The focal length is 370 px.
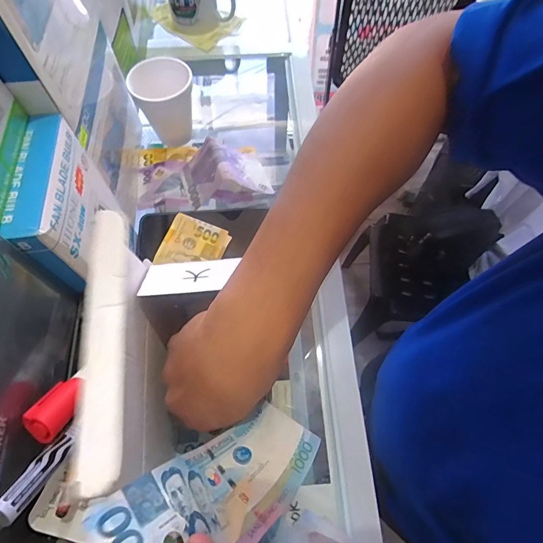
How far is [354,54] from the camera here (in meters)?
1.425

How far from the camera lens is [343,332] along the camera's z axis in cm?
39.8

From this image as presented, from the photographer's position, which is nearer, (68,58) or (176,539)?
(176,539)

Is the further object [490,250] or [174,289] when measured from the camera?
[490,250]

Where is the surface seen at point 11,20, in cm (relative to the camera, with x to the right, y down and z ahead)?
(-16.5, -15.9, 23.2)

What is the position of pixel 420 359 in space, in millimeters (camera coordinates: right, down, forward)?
(157, 93, 387)

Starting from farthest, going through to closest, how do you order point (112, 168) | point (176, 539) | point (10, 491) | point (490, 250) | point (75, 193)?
point (490, 250) → point (112, 168) → point (75, 193) → point (10, 491) → point (176, 539)

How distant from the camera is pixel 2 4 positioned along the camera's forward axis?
22.3 centimetres

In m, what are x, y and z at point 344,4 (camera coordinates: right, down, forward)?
(0.253, -0.926, 1.270)

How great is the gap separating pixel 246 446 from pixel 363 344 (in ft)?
3.849

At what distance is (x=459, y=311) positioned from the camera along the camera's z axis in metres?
0.338

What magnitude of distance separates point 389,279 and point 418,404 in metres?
0.831

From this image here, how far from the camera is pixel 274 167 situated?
0.763m

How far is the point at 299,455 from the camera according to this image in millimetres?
247

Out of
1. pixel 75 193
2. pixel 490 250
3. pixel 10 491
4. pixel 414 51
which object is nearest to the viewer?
pixel 10 491

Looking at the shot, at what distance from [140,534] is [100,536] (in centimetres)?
1.9

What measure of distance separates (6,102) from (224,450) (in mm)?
290

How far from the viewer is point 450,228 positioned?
0.953 meters

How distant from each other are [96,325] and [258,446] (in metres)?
0.142

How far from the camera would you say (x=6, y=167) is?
9.95 inches

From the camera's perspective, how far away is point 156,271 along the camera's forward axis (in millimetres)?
318

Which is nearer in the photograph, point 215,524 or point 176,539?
point 176,539

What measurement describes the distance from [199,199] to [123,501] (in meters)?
0.347
